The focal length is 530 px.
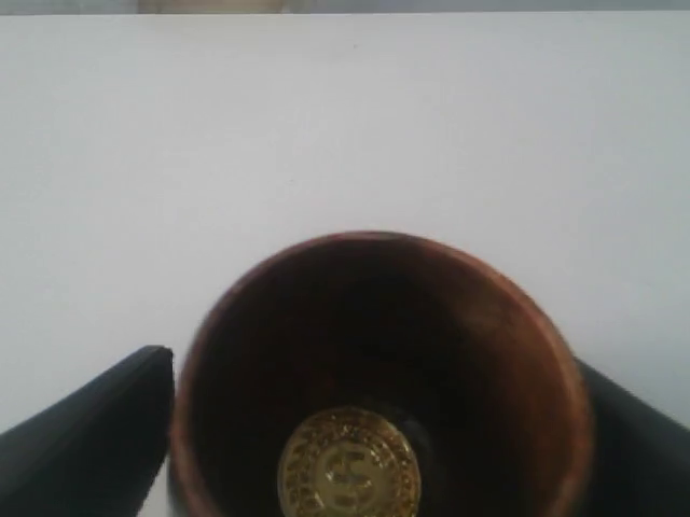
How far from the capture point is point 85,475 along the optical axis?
0.272 feet

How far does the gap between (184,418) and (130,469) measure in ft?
0.102

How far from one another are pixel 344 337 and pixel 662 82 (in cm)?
33.6

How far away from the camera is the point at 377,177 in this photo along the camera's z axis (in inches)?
9.93

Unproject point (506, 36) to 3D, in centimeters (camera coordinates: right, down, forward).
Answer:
(11.8, -14.5, 38.9)

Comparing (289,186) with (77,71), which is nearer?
(289,186)

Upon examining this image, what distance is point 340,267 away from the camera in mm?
109

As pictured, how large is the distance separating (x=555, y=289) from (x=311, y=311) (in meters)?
0.132

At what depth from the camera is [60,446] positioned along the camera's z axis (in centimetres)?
7.6

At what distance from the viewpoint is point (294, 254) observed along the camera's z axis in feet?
0.334

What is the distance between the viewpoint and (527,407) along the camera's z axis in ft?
0.305

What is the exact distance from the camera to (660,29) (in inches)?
16.58

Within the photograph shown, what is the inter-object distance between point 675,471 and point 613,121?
281 millimetres

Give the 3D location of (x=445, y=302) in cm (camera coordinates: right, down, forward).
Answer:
(2.1, 1.4, 10.9)

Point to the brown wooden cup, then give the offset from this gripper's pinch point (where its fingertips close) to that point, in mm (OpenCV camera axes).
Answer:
(453, 324), offset (21, -13, -9)

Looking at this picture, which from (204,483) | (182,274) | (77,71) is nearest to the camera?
(204,483)

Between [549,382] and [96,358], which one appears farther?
[96,358]

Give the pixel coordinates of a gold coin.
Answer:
(347, 469)

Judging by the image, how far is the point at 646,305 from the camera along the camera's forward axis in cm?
20.6
